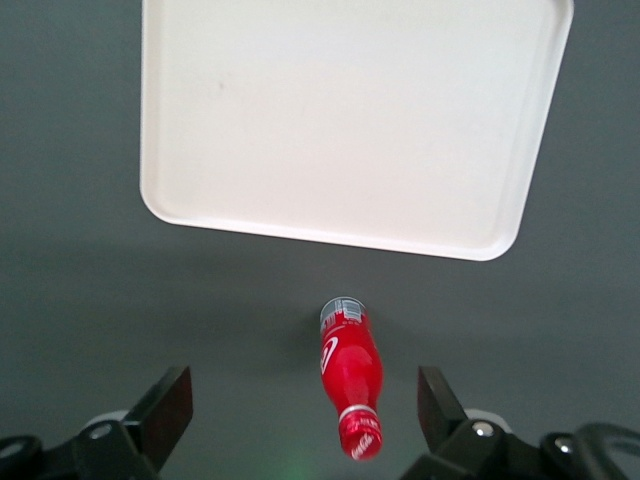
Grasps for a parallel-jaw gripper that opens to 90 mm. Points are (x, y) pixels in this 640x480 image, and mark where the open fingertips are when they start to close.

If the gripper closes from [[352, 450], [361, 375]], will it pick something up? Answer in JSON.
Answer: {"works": true}

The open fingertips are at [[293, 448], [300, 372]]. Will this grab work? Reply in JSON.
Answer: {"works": false, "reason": "misses"}

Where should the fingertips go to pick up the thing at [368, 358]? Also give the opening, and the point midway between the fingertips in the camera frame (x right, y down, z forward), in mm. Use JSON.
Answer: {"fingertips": [[310, 404], [404, 414]], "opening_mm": 69, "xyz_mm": [24, 122, 276]}

